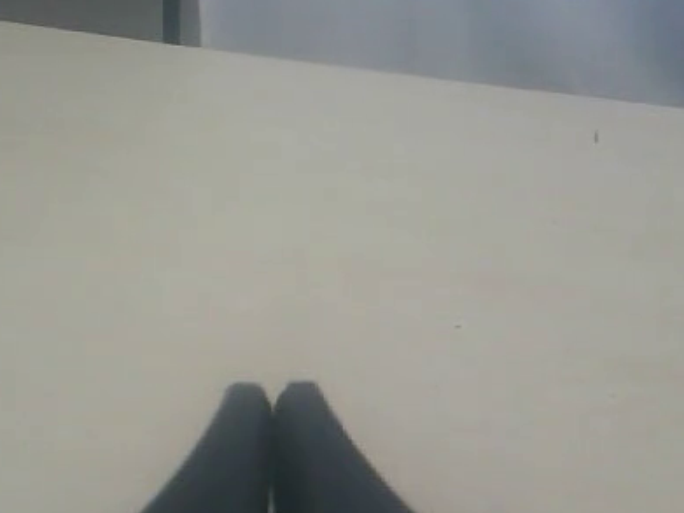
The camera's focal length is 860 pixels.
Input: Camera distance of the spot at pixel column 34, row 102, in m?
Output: About 0.566 m
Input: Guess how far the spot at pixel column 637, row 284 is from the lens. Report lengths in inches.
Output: About 19.3 in
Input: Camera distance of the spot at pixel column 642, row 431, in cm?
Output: About 39.2 cm
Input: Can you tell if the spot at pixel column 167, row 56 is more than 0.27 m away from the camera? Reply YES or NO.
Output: YES
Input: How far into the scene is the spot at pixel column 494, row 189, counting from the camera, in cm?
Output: About 55.6 cm
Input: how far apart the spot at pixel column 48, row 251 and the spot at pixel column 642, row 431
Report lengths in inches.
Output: About 11.6 in
